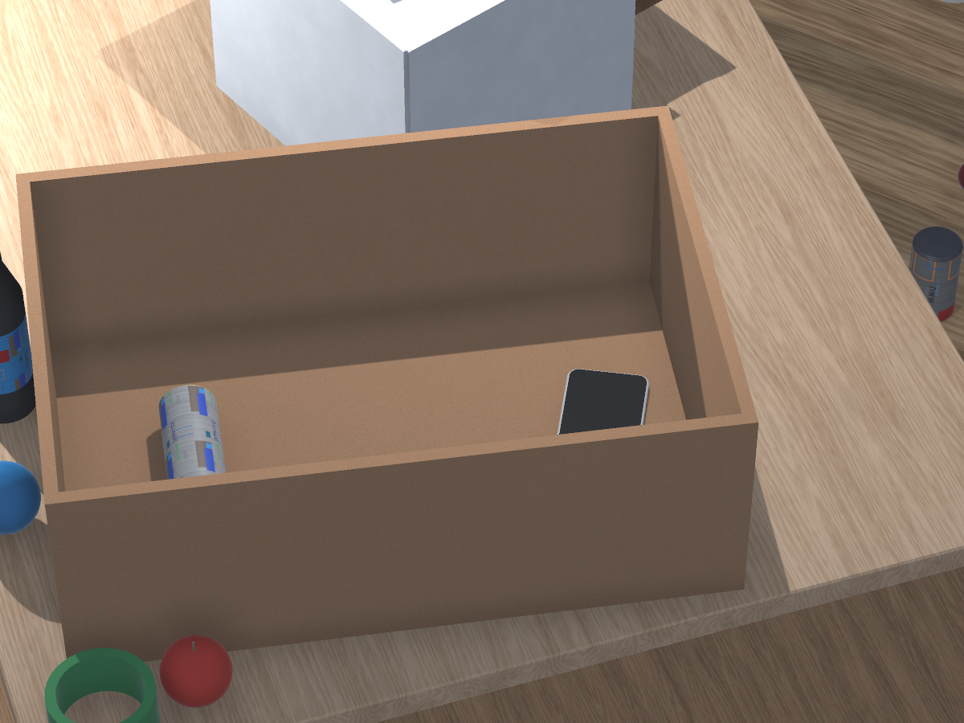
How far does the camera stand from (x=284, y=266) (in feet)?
10.493

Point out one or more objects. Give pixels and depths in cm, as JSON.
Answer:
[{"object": "can", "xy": [190, 432], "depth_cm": 308.3}]

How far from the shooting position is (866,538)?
307.0 cm

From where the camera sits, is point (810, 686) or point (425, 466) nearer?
point (425, 466)

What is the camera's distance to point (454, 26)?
3.157 metres

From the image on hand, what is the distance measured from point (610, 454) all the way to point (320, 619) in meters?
0.305

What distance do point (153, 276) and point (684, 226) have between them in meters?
0.507

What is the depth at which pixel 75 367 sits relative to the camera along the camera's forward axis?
321.2 cm

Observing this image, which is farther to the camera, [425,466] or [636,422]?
[636,422]

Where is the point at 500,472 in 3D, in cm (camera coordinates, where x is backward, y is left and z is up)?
(-286.6, -1.6, -9.4)

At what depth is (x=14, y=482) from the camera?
9.950 feet

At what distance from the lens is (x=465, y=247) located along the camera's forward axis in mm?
3217

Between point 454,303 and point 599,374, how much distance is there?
17.0 centimetres

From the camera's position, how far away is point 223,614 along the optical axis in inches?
115.92

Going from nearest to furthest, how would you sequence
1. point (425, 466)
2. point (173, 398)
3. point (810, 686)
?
point (425, 466)
point (173, 398)
point (810, 686)

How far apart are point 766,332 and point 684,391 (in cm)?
13.3

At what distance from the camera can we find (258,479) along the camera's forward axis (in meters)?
2.825

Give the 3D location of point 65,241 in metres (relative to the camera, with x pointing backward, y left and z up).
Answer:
(-3.132, 0.383, 0.110)
